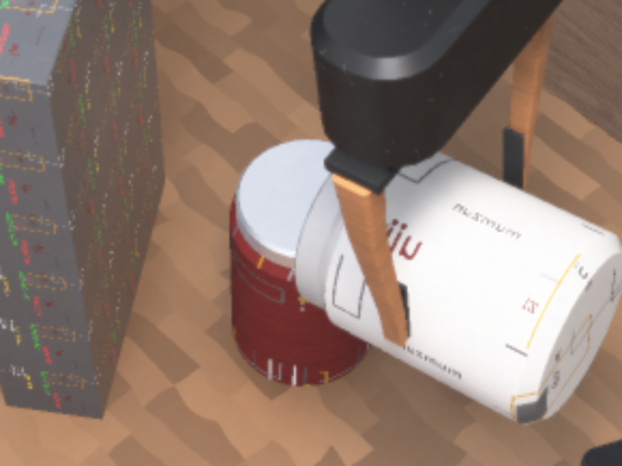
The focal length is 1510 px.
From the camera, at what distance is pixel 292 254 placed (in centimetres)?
80.8

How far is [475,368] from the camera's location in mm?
600

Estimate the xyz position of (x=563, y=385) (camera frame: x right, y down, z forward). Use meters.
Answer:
(0.104, 0.063, 0.625)

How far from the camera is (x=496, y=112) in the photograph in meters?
1.05

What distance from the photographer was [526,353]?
1.916 feet

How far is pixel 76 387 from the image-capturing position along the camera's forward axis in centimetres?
87.5

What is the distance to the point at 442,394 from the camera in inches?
36.20

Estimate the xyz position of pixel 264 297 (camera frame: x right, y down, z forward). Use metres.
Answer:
(-0.026, 0.036, 0.845)

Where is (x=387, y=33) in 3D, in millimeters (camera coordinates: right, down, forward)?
(24, -62, 470)

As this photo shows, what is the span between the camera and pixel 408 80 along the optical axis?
0.47 meters

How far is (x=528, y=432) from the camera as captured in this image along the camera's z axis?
0.91m

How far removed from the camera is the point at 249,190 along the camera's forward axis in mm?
830
